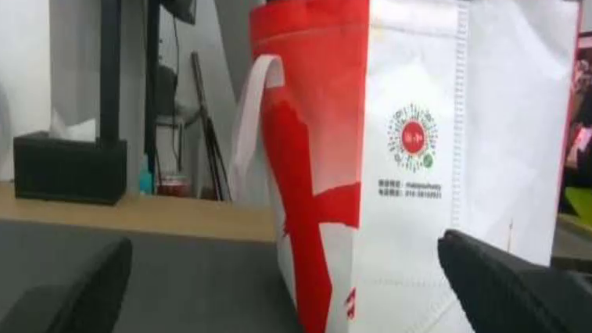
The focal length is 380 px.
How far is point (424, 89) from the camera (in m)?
0.325
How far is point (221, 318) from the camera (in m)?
0.465
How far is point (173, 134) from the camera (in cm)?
218.7
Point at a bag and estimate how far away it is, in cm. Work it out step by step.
Position in the image: (407, 112)
Opposite edges: (231, 176), (556, 213)
Apparent size = sqrt((556 - 231)^2 + (213 - 176)^2) = 327 px
Real size: about 29.9 cm
Depth = focal length * real size / apparent size = 380 * 29.9 / 327 = 34.7 cm
